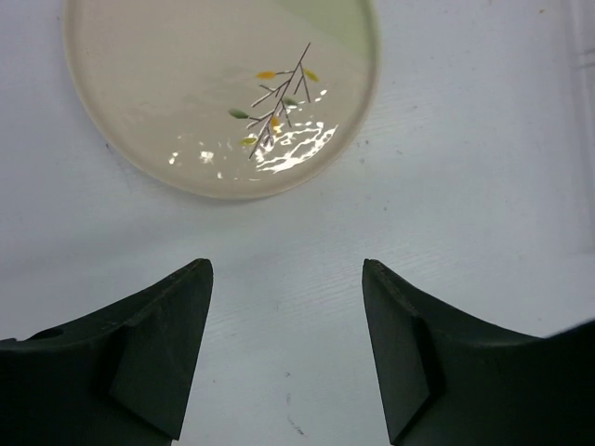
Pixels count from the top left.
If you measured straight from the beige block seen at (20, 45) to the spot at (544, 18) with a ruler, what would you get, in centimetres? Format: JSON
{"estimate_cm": null}
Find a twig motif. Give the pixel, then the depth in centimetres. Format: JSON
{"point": [283, 89], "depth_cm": 26.8}
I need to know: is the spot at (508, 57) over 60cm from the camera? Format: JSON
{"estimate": false}
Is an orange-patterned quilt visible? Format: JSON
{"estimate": false}
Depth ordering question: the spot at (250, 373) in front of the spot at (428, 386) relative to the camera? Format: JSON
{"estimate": false}
